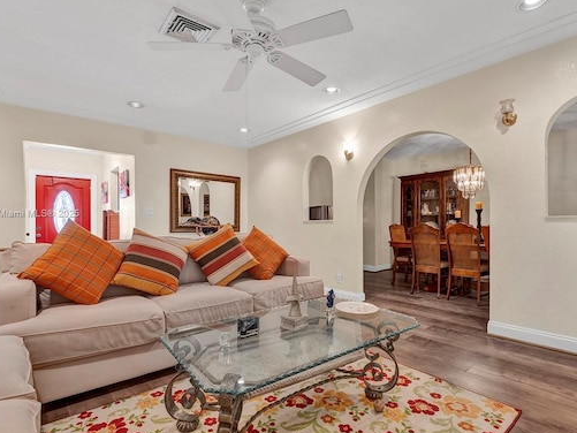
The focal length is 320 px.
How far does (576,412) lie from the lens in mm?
1663

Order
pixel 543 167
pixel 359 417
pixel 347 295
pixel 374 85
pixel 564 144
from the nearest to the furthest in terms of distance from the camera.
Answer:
1. pixel 359 417
2. pixel 543 167
3. pixel 374 85
4. pixel 347 295
5. pixel 564 144

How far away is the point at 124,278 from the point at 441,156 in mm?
6235

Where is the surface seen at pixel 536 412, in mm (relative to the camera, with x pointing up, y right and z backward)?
(-1054, 1333, -1670)

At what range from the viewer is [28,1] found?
2.20 meters

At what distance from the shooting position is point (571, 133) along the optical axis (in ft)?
16.6

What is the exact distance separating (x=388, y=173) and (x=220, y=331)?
632cm

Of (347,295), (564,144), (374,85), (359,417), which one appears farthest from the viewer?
(564,144)

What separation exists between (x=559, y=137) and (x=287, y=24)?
17.5 feet

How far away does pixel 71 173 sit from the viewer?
6.49 m

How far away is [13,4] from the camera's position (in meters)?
2.23

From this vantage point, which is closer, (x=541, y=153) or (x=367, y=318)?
(x=367, y=318)

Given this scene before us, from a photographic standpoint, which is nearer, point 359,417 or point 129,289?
point 359,417

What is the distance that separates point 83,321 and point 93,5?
208 centimetres

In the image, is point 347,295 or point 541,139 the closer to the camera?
point 541,139

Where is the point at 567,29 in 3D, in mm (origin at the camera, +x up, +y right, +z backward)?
(1431, 2135, -2346)

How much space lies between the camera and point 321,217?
479 centimetres

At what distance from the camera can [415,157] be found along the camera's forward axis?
270 inches

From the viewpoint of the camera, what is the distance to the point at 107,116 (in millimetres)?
4492

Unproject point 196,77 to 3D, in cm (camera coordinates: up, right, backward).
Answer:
(142, -93, -330)

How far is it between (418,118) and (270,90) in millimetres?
1679

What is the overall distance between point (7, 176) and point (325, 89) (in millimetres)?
3892

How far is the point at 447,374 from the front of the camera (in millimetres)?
2111
